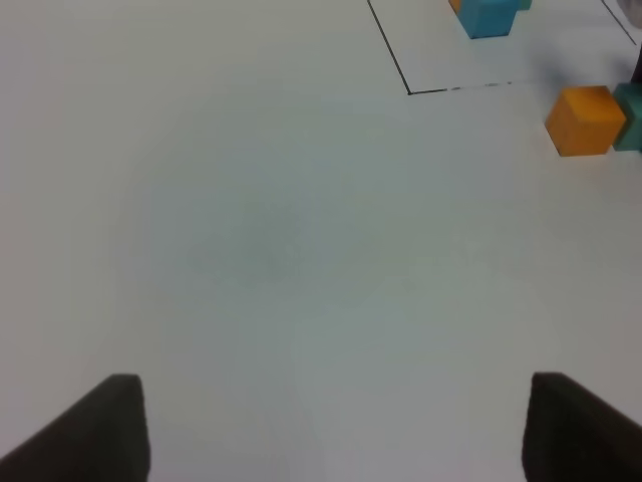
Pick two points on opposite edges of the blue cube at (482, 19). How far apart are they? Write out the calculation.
Physical size ≈ 5.1 cm
Endpoints: (459, 19), (514, 19)
Size in pixels = 514 - 459 = 55 px
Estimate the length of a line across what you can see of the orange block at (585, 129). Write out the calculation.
Physical size ≈ 5.4 cm
Endpoints: (584, 86), (587, 155)
Size in pixels = sqrt((587 - 584)^2 + (155 - 86)^2) = 69 px
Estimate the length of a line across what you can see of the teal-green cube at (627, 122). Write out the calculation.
Physical size ≈ 5.3 cm
Endpoints: (627, 83), (627, 150)
Size in pixels = 150 - 83 = 67 px
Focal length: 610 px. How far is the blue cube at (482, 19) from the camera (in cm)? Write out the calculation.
Distance = focal length * physical size / size in pixels = 610 * 5.1 / 55 = 56.6 cm
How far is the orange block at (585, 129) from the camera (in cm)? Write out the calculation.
Distance = focal length * physical size / size in pixels = 610 * 5.4 / 69 = 47.7 cm
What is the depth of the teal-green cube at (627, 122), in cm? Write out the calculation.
Distance = focal length * physical size / size in pixels = 610 * 5.3 / 67 = 48.3 cm
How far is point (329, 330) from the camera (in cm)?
38.9
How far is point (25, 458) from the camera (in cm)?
9.4
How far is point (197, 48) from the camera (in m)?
0.553
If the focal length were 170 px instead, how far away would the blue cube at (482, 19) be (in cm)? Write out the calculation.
Distance = focal length * physical size / size in pixels = 170 * 5.1 / 55 = 15.8 cm
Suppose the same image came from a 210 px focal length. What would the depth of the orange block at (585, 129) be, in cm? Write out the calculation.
Distance = focal length * physical size / size in pixels = 210 * 5.4 / 69 = 16.4 cm
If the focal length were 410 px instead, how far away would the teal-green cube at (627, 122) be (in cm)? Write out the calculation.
Distance = focal length * physical size / size in pixels = 410 * 5.3 / 67 = 32.4 cm
